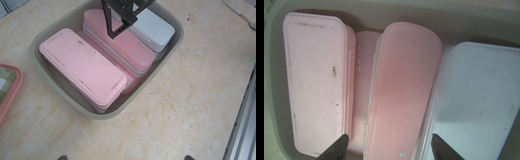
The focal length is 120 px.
Prompt: Seen from the camera, which is farther off, the storage box seen at [176, 39] or point [133, 136]?
Response: the storage box seen at [176, 39]

Prompt: What's the depth of point [45, 91] in this frame?
Response: 11.1 in

Prompt: Order point [118, 9] and point [23, 132] by distance to the camera: which is closest?
Response: point [118, 9]

Prompt: So which is further, point [219, 101] or point [91, 138]?
Response: point [219, 101]

Prompt: Is point [200, 41] less than 21 in from the camera?
Response: yes

Prompt: How far does point [219, 101] sit from the storage box seen at [176, 39]?
Response: 7.9 in

Prompt: how far between point [118, 9] and point [45, 91]
Response: 9.6 in

Prompt: How far from point [23, 132] is point [91, 138]?
Response: 5.8 in

